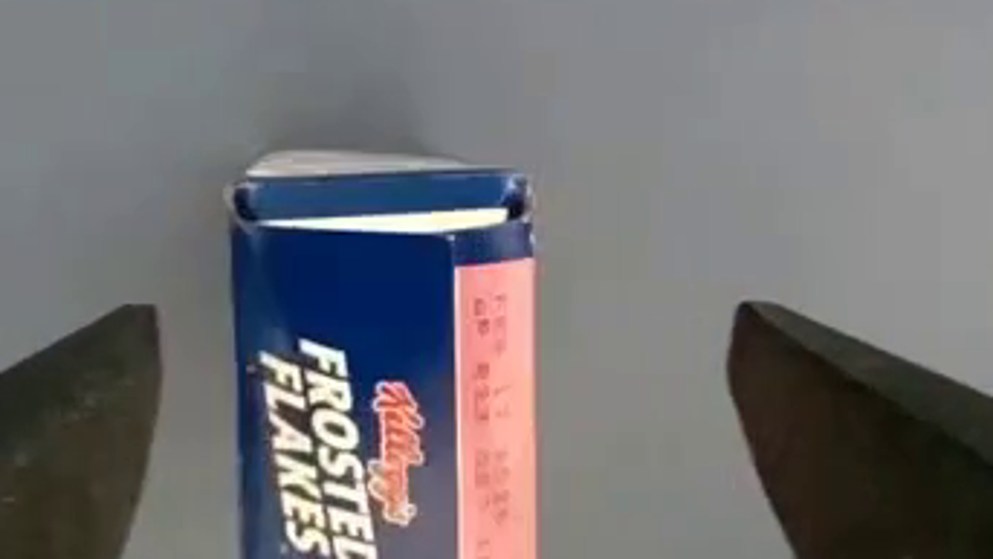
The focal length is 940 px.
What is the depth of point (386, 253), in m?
0.128
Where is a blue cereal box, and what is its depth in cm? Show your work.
Location: (380, 241)
Edge pixels: (237, 428), (535, 419)
Size in the image = sqrt((535 - 237)^2 + (428 - 419)^2) = 298 px
Actual size ≈ 4.2 cm
Depth = focal length * actual size / size in the image = 940 * 4.2 / 298 = 13.2 cm
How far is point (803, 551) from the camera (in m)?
0.095
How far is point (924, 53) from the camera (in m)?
0.254
